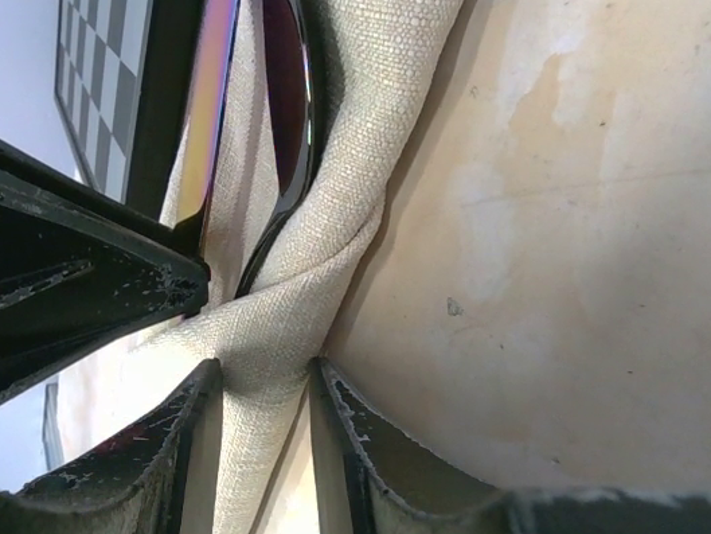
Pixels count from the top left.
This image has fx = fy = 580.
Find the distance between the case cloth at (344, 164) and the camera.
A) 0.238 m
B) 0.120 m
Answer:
B)
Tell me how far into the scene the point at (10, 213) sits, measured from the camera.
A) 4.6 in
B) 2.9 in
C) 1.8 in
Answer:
A)
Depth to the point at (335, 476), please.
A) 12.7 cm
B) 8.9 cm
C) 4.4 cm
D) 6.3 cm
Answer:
B)
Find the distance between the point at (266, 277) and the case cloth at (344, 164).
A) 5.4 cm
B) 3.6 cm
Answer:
B)
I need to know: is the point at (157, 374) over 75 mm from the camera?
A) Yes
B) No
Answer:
A)
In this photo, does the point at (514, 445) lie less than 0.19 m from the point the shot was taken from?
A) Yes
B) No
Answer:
A)
